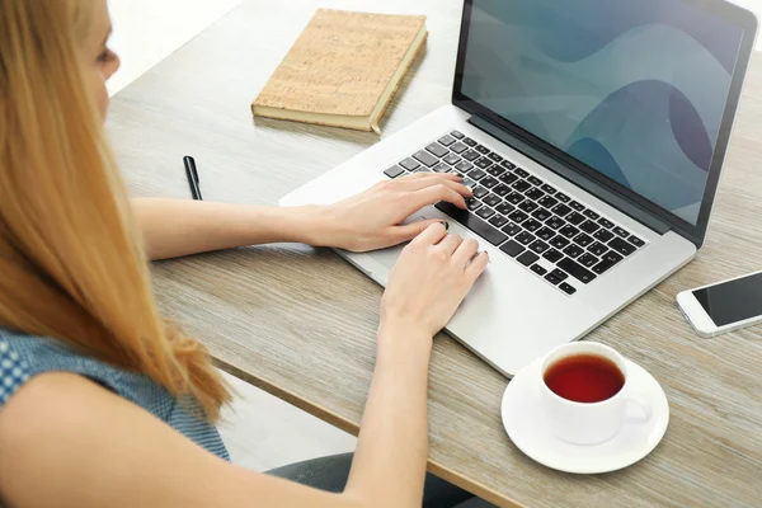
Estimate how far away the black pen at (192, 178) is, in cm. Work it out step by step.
Opposite edges: (187, 155), (198, 200)
Physical span across the line of sight ≈ 6.3 cm
Span in the image = √((198 − 187)² + (200 − 155)²) = 46 px
Focal length ≈ 870 px
Depth = focal length × physical span ÷ span in the image = 870 × 6.3 ÷ 46 = 119.2 cm
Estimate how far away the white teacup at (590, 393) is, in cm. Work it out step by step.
Opposite edges: (584, 341), (584, 444)
Physical span across the line of sight ≈ 9.7 cm
Span in the image = 444 − 341 = 103 px
Depth = focal length × physical span ÷ span in the image = 870 × 9.7 ÷ 103 = 81.9 cm
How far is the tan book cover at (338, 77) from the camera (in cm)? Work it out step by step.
Opposite edges: (252, 113), (425, 17)
Physical span across the line of sight ≈ 30.2 cm
Span in the image = √((425 − 252)² + (113 − 17)²) = 198 px
Depth = focal length × physical span ÷ span in the image = 870 × 30.2 ÷ 198 = 132.7 cm
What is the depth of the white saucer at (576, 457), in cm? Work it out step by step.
Opposite edges: (502, 421), (670, 414)
Physical span across the line of sight ≈ 16.3 cm
Span in the image = √((670 − 502)² + (421 − 414)²) = 168 px
Depth = focal length × physical span ÷ span in the image = 870 × 16.3 ÷ 168 = 84.4 cm
